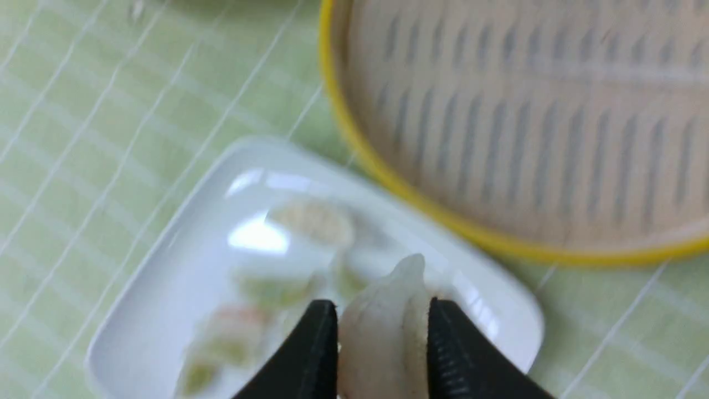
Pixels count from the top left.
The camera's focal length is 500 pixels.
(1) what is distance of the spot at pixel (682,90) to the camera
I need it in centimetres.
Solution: 27.1
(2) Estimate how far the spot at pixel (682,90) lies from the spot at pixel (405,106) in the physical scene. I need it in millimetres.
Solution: 149
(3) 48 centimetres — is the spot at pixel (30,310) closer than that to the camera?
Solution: yes
